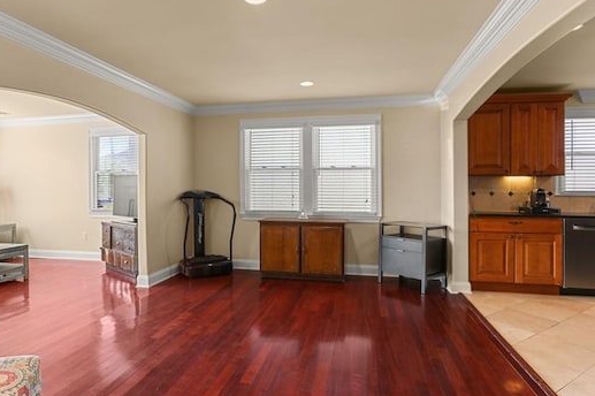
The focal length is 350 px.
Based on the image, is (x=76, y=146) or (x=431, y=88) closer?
(x=431, y=88)

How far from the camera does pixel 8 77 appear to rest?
271 centimetres

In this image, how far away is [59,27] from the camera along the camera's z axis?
2.80 m

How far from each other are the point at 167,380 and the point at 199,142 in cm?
420

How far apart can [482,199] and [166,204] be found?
4.61 m

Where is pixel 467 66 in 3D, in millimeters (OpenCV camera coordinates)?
(1750, -1362, 3695)

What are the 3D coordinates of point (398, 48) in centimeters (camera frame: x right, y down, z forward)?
(97, -144, 342)

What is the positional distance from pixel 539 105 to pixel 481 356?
3.41 m

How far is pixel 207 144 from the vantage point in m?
5.90

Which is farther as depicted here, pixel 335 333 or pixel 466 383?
pixel 335 333

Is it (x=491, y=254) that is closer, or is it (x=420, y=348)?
(x=420, y=348)

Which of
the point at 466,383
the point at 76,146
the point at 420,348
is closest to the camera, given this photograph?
the point at 466,383

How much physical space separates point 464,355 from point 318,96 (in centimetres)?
373

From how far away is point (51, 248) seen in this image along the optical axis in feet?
21.8

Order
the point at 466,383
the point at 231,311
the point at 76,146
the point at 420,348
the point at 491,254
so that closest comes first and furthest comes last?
1. the point at 466,383
2. the point at 420,348
3. the point at 231,311
4. the point at 491,254
5. the point at 76,146

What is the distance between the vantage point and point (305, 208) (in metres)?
5.65

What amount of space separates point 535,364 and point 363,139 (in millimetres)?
3553

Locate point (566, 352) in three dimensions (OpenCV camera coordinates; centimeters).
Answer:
(214, 123, 292)

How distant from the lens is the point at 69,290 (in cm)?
455

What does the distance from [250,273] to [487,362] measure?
3524mm

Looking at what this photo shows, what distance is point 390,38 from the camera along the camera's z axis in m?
3.18

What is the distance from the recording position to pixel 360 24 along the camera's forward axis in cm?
289

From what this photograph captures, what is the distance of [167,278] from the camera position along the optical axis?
17.0ft
